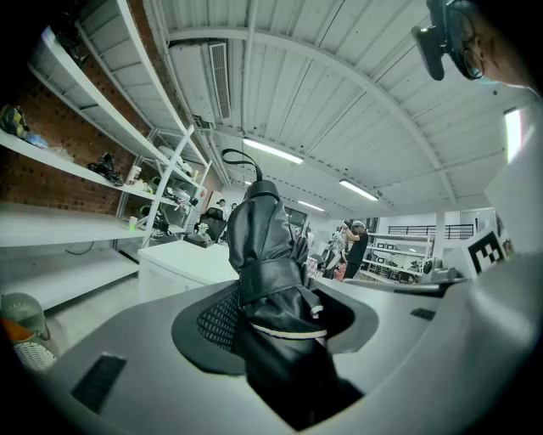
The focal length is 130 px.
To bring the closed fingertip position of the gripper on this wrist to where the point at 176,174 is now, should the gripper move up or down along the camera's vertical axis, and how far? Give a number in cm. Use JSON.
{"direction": "up", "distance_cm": 69.8}

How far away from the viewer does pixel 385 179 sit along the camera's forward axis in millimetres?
2328

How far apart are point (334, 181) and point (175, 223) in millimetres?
3896

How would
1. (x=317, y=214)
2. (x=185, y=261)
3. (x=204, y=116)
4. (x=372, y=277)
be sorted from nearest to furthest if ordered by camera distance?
(x=185, y=261), (x=204, y=116), (x=372, y=277), (x=317, y=214)

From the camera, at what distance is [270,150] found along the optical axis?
2.265m

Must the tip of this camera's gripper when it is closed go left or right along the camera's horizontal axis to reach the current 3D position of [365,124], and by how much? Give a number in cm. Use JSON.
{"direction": "right", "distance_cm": 135.1}

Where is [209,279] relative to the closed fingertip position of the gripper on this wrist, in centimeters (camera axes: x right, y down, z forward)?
(-30.5, 24.5, 41.6)

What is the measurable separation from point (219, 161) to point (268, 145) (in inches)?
77.84

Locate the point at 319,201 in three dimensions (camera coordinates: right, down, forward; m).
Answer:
(1.861, -0.567, 4.947)

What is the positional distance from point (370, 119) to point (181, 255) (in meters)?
2.578

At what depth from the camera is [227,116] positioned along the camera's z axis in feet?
5.930

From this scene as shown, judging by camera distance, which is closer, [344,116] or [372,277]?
[344,116]

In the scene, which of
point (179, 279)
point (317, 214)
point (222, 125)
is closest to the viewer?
point (179, 279)

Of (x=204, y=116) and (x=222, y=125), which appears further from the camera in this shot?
(x=222, y=125)

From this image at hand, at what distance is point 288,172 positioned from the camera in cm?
376.3

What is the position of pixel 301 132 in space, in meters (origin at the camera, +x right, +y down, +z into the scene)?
(0.524, -1.518, 2.078)

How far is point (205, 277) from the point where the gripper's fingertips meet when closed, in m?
0.587

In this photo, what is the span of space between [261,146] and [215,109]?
1042 mm

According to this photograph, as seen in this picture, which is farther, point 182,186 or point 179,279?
point 182,186

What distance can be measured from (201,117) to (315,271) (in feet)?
11.421

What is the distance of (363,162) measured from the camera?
2192 millimetres

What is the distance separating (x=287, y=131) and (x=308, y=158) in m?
0.803

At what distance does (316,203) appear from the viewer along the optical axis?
16.343 feet

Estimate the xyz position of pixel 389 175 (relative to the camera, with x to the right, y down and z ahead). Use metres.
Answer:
(2.517, -0.879, 2.152)

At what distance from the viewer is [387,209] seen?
131.53 inches

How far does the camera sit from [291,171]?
3580 mm

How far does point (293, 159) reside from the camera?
91.92 inches
